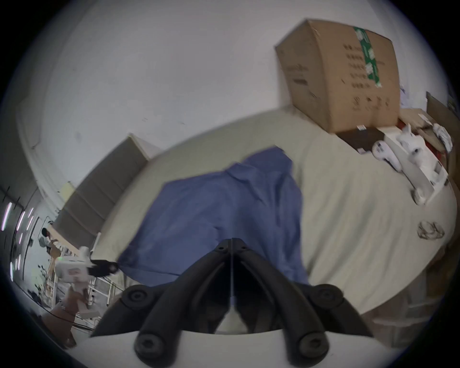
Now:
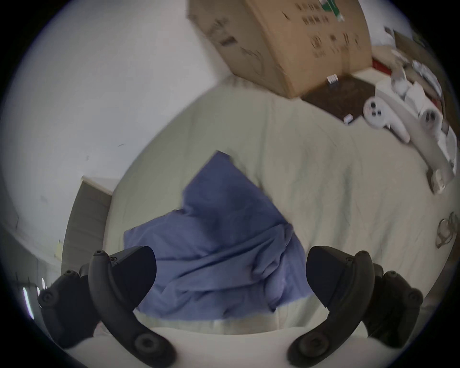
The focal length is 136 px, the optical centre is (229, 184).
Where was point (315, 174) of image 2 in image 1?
[333, 172]
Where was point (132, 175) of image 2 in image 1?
[182, 149]
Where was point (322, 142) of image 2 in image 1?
[341, 159]
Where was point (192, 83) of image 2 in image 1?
[259, 100]
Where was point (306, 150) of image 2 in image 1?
[331, 161]
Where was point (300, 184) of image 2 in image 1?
[323, 175]
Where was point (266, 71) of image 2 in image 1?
[318, 110]
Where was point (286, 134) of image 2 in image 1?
[321, 151]
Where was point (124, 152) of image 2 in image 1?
[181, 130]
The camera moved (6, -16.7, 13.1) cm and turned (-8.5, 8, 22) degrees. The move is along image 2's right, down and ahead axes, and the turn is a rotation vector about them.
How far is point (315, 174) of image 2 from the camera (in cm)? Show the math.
In image 1: (333, 172)
Lens distortion: too large to triangulate
Estimated depth ≈ 21.6 cm
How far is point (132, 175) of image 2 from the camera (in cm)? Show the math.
In image 1: (182, 149)
Lens distortion: too large to triangulate
Estimated depth ≈ 77.1 cm
